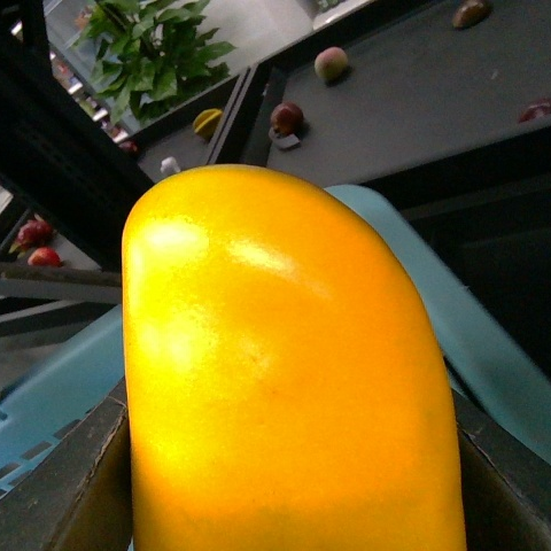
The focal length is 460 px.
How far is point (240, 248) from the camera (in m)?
0.069
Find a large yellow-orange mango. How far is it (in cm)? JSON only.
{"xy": [270, 344], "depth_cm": 6.6}
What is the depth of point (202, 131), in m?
1.411
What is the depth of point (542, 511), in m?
0.061
